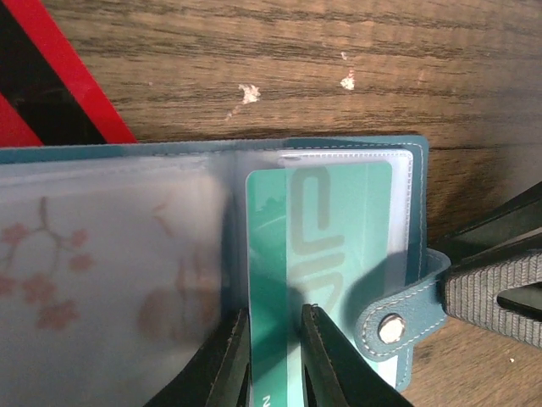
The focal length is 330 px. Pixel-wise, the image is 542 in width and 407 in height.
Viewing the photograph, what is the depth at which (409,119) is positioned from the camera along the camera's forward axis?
11.6cm

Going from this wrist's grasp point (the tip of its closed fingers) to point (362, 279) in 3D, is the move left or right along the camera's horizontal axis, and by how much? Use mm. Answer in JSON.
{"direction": "right", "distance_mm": 28}

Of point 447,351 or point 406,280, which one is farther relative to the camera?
point 447,351

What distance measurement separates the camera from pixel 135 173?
0.244ft

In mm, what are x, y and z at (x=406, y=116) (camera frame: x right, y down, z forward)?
(46, -31, 115)

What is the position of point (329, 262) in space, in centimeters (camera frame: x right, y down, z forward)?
(1.6, 1.6, 9.7)

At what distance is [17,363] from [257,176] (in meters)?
0.07

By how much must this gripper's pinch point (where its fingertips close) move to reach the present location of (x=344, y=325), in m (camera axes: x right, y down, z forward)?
(0.022, 0.003, 0.010)

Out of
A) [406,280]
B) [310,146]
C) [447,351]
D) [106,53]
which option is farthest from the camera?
[447,351]

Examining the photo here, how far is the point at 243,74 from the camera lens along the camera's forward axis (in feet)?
0.29

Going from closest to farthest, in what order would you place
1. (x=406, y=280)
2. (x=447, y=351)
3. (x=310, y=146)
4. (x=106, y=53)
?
1. (x=106, y=53)
2. (x=310, y=146)
3. (x=406, y=280)
4. (x=447, y=351)

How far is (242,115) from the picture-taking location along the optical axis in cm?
9.0

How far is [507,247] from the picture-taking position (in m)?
0.10

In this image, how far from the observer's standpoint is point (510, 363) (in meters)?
0.18

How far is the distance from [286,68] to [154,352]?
8.2 centimetres

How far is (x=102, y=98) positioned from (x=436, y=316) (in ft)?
0.39

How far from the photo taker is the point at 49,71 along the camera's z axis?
69 millimetres

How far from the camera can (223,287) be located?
8.5 cm

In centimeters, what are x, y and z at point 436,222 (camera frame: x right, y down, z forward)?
(6.5, 0.6, 13.3)

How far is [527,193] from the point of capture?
0.12 meters

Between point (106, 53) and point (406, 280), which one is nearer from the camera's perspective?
point (106, 53)

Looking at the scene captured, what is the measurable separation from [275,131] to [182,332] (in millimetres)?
59

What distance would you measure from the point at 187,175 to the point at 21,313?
0.146ft

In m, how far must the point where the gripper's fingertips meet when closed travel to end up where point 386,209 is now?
0.05

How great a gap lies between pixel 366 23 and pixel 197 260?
0.283 feet

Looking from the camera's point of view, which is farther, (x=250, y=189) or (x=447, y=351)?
(x=447, y=351)

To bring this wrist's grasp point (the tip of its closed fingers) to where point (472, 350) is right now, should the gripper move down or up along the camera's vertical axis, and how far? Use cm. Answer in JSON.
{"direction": "down", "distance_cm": 3.8}
